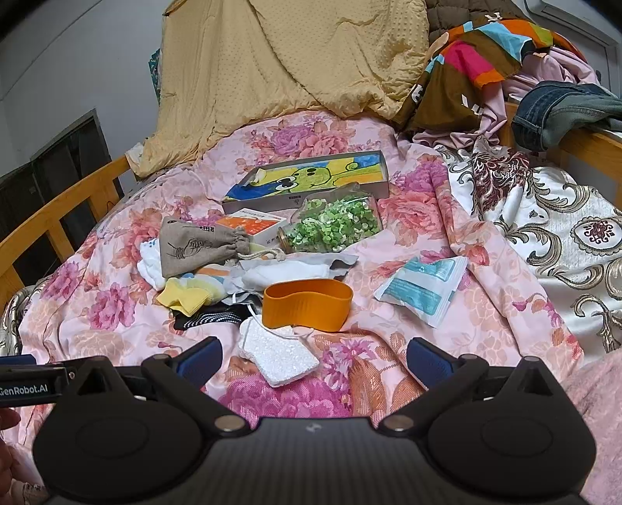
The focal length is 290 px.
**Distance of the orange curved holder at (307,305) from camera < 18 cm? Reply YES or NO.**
NO

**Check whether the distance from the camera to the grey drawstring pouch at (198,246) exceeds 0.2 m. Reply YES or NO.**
YES

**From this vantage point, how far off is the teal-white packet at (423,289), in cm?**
28.1 cm

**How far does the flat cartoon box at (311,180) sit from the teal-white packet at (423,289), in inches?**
19.5 in

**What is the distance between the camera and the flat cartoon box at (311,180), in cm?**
69.7 cm

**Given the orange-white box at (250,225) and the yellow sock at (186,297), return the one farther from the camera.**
the orange-white box

